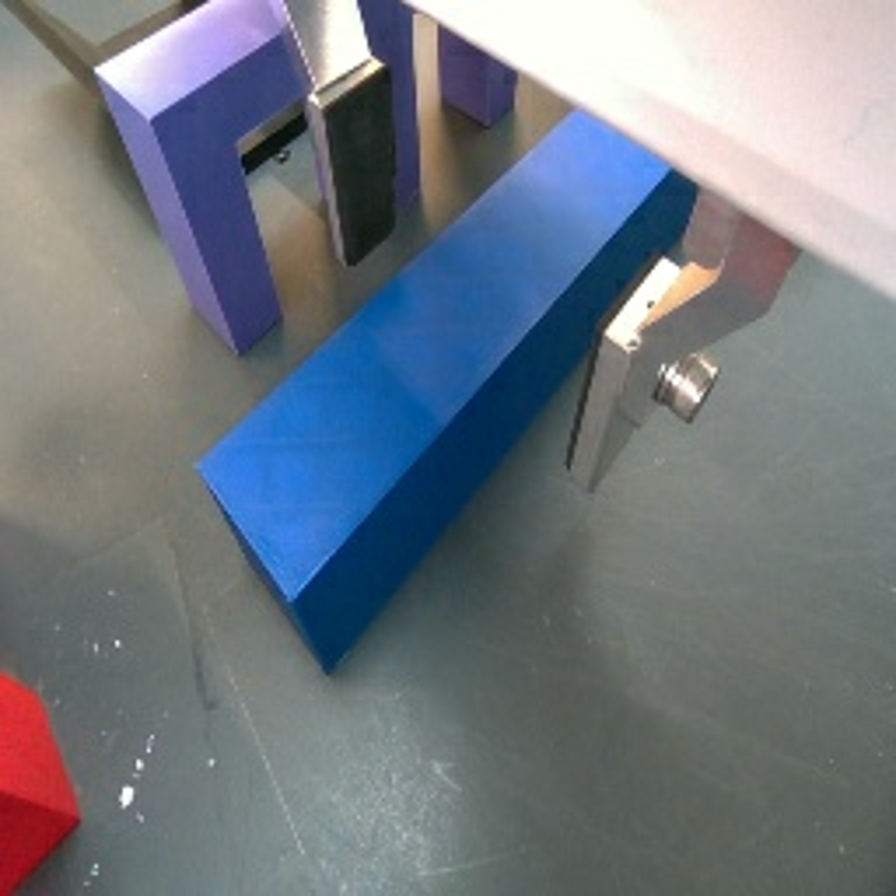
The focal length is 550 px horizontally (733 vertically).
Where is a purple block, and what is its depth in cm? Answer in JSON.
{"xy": [477, 85], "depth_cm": 23.4}
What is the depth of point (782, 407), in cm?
17.2
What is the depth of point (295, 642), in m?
0.14
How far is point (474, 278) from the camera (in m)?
0.15
